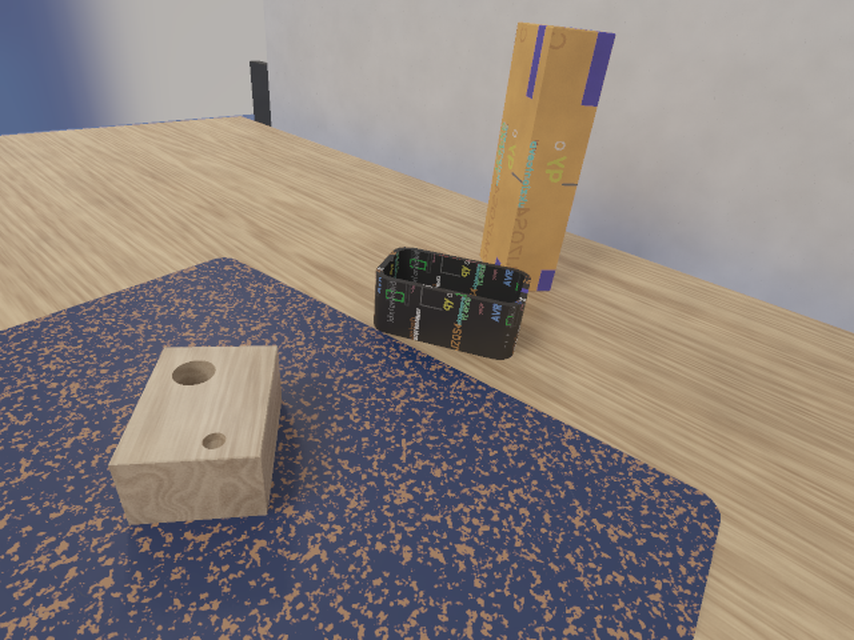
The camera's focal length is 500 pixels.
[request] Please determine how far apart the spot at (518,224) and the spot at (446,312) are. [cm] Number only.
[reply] 11
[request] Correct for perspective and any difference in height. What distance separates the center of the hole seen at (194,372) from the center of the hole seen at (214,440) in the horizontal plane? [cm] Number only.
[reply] 5
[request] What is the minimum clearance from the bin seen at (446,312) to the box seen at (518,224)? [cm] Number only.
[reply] 4
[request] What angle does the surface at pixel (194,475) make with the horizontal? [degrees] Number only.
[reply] 90
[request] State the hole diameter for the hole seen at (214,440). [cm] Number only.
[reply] 1
